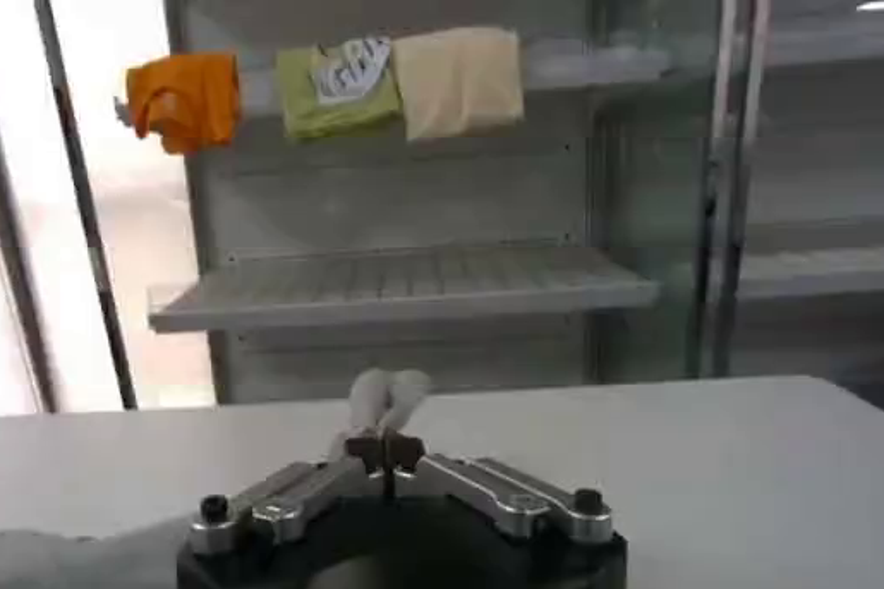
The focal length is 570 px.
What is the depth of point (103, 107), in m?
1.518
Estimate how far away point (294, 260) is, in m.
1.360
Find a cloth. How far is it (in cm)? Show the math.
Location: (459, 76)
Edges: (400, 91), (519, 71)
Size in the image = sqrt((519 - 400)^2 + (91 - 71)^2) = 121 px
Actual size ≈ 18.6 cm
Depth = focal length * actual size / size in the image = 570 * 18.6 / 121 = 87.6 cm
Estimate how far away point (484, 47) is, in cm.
87.6
